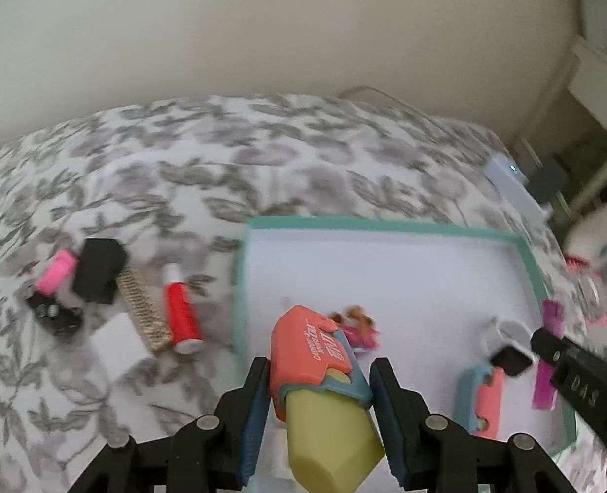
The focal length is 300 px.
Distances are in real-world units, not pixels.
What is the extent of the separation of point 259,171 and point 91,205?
0.646 feet

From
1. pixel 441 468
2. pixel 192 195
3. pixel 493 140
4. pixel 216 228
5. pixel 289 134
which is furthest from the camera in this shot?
pixel 493 140

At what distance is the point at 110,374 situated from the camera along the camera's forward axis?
168 millimetres

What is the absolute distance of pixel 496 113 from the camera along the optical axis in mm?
464

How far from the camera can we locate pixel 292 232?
261 millimetres

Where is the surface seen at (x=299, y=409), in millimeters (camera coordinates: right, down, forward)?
(-2, 49, 83)

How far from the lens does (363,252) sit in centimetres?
27.0

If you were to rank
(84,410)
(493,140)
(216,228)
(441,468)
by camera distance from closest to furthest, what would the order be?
(441,468)
(84,410)
(216,228)
(493,140)

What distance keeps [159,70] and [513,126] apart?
0.657m

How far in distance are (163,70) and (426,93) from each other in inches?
17.01

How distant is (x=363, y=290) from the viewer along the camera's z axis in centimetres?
24.9

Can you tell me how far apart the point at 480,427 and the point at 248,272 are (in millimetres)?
225

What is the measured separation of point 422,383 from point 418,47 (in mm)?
475

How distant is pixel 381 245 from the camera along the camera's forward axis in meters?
0.276

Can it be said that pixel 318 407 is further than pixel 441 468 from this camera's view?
Yes

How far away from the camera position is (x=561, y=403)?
0.602 feet

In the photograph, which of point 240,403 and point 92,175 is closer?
point 240,403

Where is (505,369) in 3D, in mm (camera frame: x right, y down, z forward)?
(177, 101, 206)

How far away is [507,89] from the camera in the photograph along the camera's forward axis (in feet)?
1.376

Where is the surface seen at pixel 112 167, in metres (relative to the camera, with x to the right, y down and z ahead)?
(-0.235, -0.105, 0.313)

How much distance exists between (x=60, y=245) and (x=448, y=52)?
0.600 m

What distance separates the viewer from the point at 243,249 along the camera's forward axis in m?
0.228

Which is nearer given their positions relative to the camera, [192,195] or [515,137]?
[192,195]
